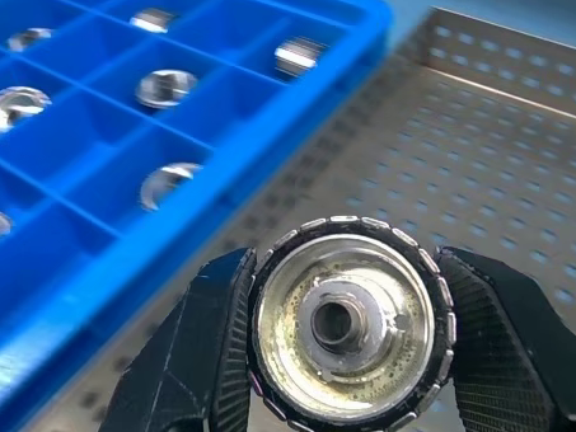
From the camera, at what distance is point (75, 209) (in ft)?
0.702

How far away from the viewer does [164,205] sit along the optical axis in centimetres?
20.3

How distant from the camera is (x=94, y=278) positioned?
0.178 meters

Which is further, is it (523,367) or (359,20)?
(359,20)

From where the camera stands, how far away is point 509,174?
27.8 cm

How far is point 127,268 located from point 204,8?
0.662 feet

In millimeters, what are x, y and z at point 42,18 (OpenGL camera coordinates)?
(-172, 139, -347)

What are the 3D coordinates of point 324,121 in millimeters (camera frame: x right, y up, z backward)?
(20, 52, -276)

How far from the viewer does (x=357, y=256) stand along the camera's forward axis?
91 millimetres

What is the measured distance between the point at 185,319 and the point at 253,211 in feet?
0.544

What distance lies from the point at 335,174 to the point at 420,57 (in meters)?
0.120

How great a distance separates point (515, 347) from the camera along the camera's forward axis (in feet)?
0.220

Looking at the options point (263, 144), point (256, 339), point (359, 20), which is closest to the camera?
point (256, 339)

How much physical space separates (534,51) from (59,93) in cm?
28.1

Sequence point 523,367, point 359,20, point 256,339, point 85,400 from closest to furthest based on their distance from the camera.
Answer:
point 523,367 < point 256,339 < point 85,400 < point 359,20

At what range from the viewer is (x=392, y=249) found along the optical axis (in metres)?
0.090

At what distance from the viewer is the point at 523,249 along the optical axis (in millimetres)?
247

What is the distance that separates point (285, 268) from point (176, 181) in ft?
0.551

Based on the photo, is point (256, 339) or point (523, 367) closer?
point (523, 367)

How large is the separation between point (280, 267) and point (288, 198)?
163mm

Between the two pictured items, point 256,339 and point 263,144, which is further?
point 263,144

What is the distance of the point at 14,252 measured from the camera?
20.9 centimetres

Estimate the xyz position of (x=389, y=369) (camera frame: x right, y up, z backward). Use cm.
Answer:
(1.7, -2.6, -8.5)
